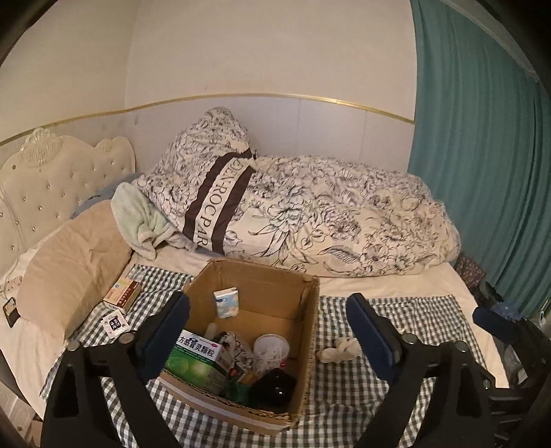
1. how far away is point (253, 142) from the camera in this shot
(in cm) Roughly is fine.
120 centimeters
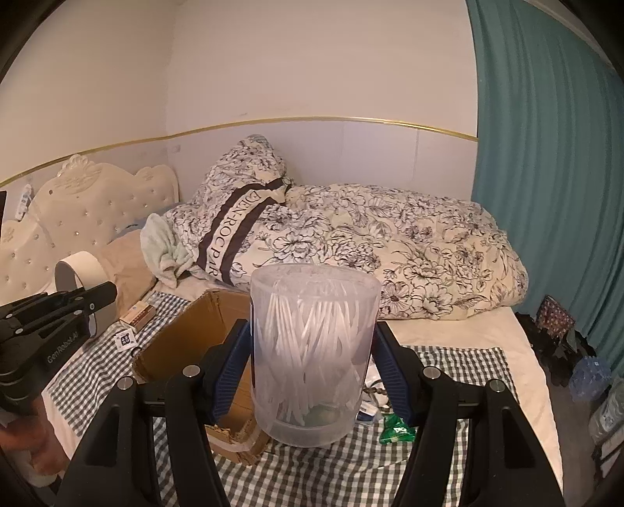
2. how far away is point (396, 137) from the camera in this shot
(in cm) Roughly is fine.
106 centimeters
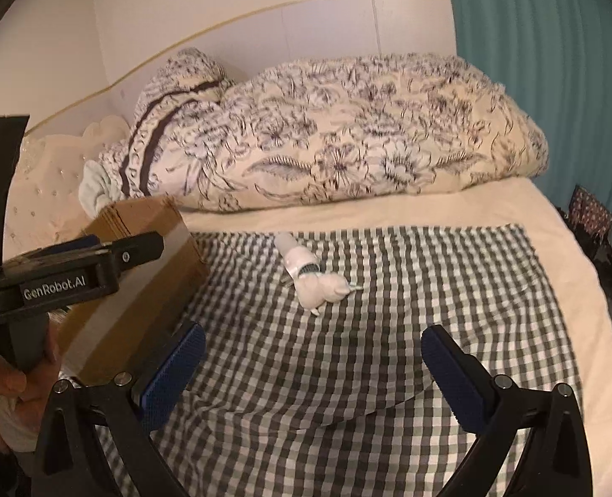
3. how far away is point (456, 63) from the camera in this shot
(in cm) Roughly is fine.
51 centimeters
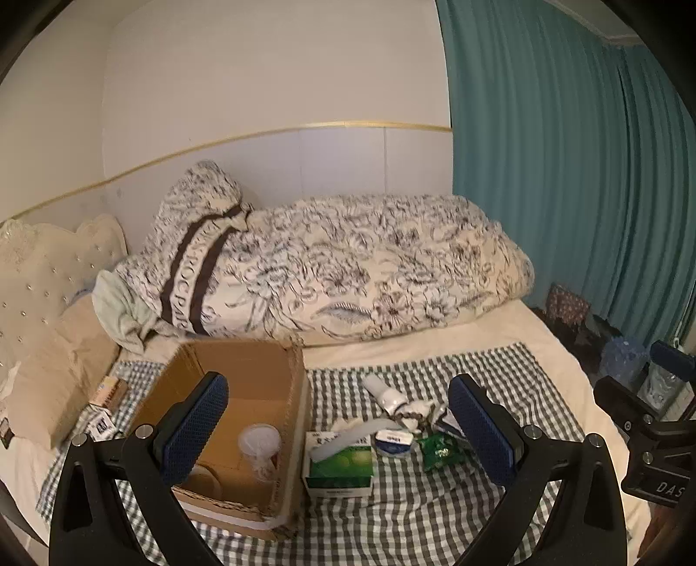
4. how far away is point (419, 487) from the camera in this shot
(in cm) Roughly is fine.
31 centimeters
